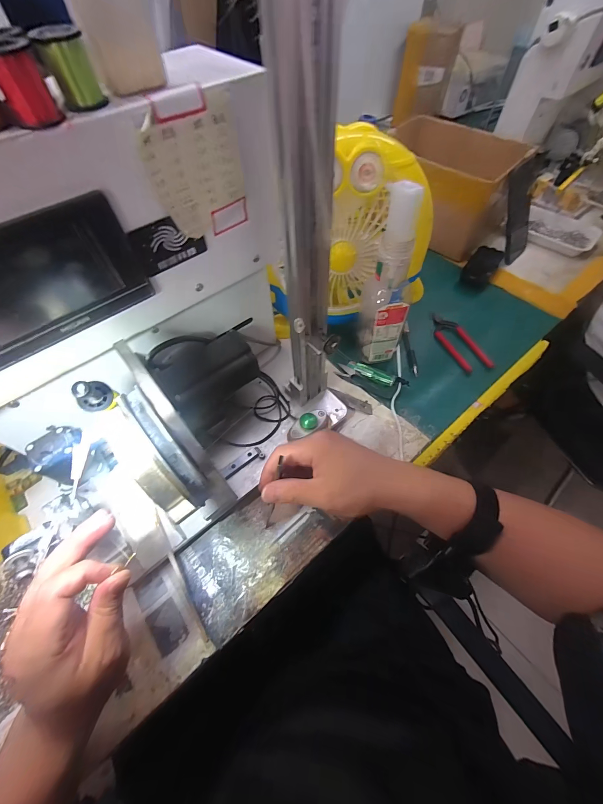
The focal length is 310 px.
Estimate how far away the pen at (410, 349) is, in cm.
51.9
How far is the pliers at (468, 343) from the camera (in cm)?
51.9
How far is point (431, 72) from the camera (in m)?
0.885
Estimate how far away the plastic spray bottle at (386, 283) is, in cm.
41.6
